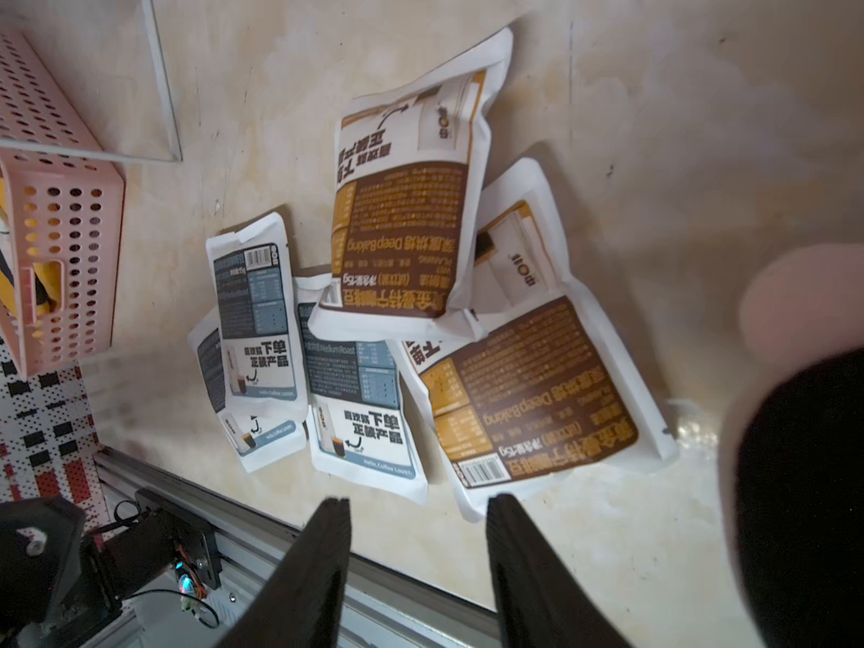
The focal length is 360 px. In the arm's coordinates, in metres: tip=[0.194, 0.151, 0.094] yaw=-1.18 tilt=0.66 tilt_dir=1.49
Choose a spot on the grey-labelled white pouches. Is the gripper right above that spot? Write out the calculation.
Grey-labelled white pouches: at (256, 302)
Where the gripper would land: (505, 429)
Error right in the image ≈ -0.175 m
Error up in the image ≈ 0.033 m
Image right, in the arm's axes = (cos(yaw), sin(yaw)) = (cos(-1.18), sin(-1.18)) = (0.381, -0.925)
Image up, in the arm's axes = (-sin(yaw), cos(yaw)) = (0.925, 0.381)
Move = error right · image right + error up · image up = -0.175 · (0.381, -0.925) + 0.033 · (0.925, 0.381) = (-0.036, 0.174) m
Goal = tip + move = (0.194, 0.151) + (-0.036, 0.174) = (0.158, 0.325) m
Distance to move = √((-0.036)² + 0.174²) = 0.178 m
Lined up (within 0.02 m)? 0.178 ≥ 0.02, so no
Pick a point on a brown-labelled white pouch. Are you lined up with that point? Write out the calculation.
Brown-labelled white pouch: at (537, 393)
Where the gripper would land: (505, 429)
Error right in the image ≈ 0.011 m
Error up in the image ≈ 0.016 m
Image right, in the arm's axes = (cos(yaw), sin(yaw)) = (cos(-1.18), sin(-1.18)) = (0.381, -0.925)
Image up, in the arm's axes = (-sin(yaw), cos(yaw)) = (0.925, 0.381)
Move = error right · image right + error up · image up = 0.011 · (0.381, -0.925) + 0.016 · (0.925, 0.381) = (0.019, -0.004) m
Goal = tip + move = (0.194, 0.151) + (0.019, -0.004) = (0.213, 0.147) m
Distance to move = √(0.019² + (-0.004)²) = 0.019 m
Lined up (within 0.02 m)? 0.019 < 0.02, so yes
